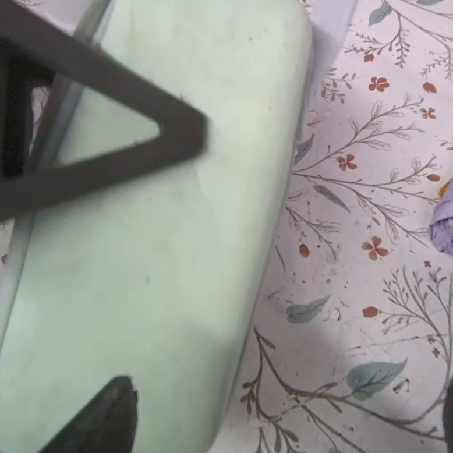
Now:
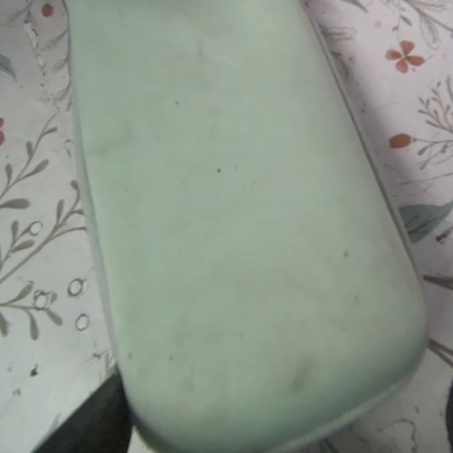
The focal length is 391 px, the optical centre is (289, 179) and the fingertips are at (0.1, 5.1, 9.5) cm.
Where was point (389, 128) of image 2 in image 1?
[363, 301]
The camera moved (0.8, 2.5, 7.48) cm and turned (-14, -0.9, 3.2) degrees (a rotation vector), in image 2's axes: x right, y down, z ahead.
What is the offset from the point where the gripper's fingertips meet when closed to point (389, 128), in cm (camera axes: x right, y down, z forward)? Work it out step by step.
Match in image 1: (363, 301)
Lens distortion: small, but non-square pixels can throw off triangulation
Depth ≈ 15.0 cm
Right of the camera ≈ 3.8 cm
Down from the camera ≈ -1.8 cm
From the fingertips = (right, down, depth) - fingertips = (3.8, -1.8, 15.0) - (0.1, 5.1, 9.5) = (3.7, -6.9, 5.5) cm
Is that point where the fingertips would close? no
